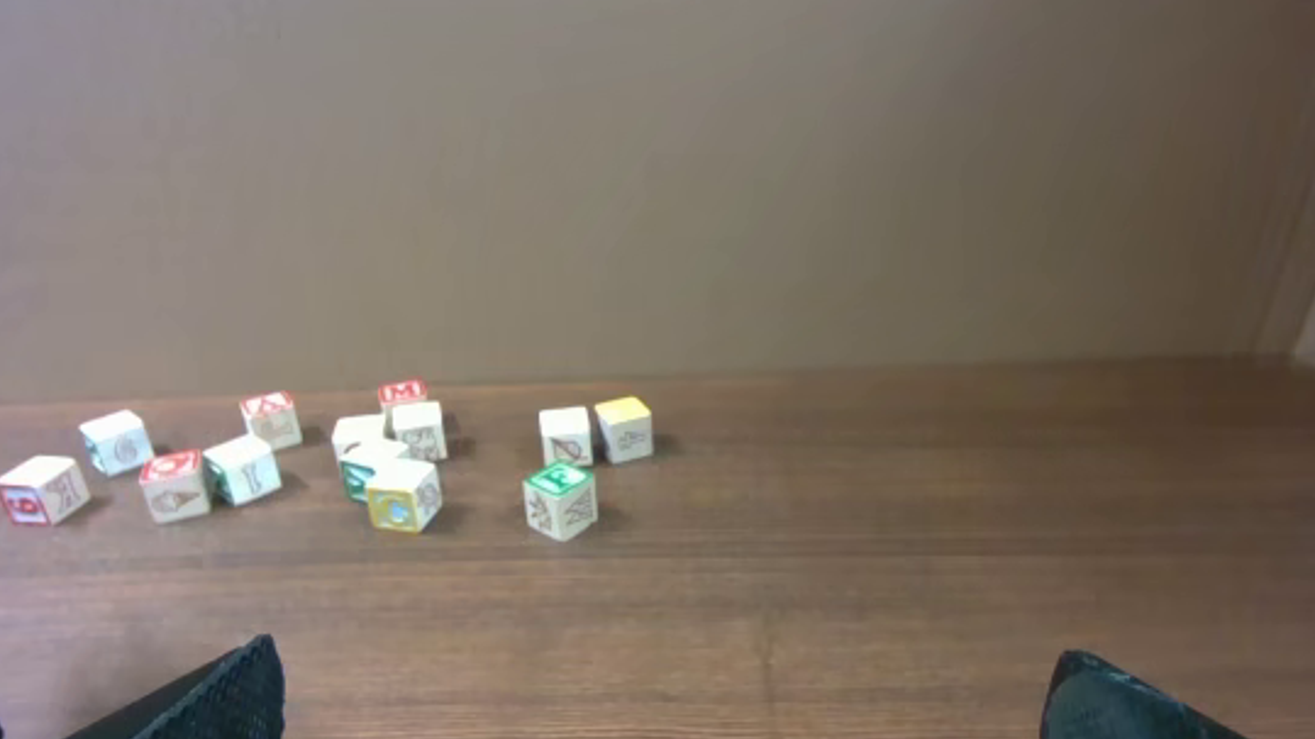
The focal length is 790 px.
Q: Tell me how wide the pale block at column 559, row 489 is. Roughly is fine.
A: 4cm
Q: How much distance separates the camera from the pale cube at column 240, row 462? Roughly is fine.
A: 48cm
